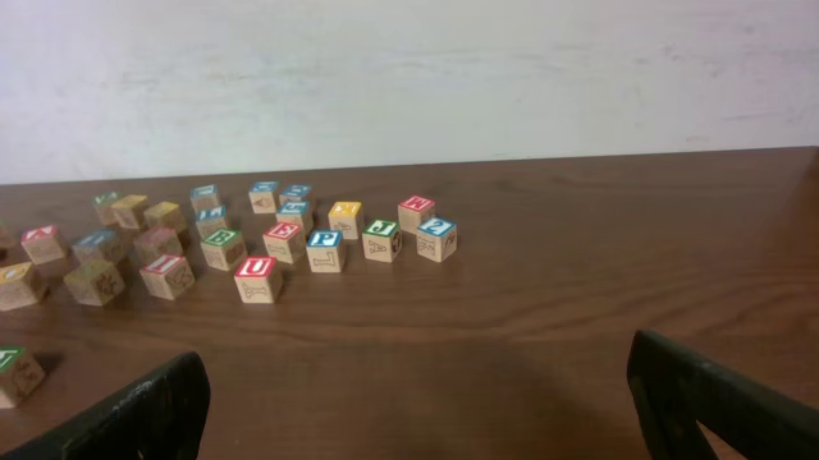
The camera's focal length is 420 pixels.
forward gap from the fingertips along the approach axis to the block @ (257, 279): 23.5 cm
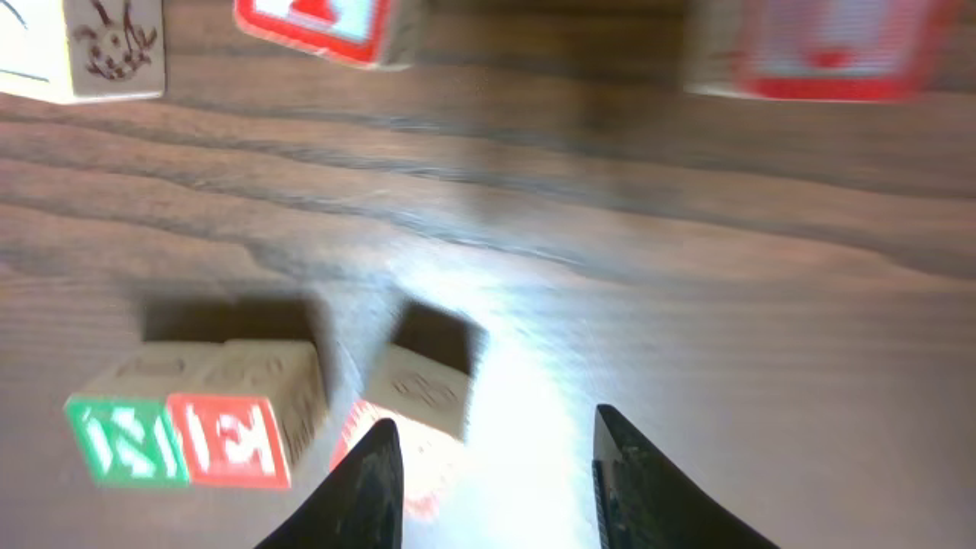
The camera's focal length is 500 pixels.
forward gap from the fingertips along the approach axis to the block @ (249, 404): 3.1 cm
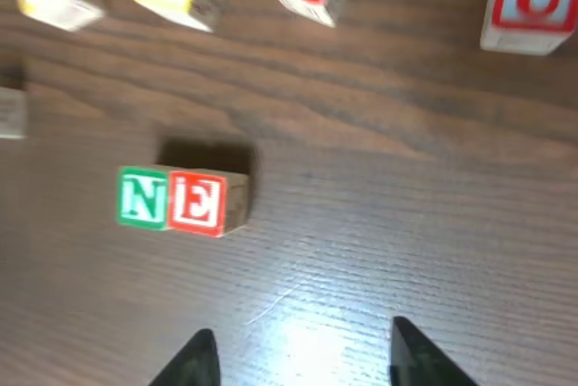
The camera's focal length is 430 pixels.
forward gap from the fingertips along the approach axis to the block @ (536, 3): 10.7 cm
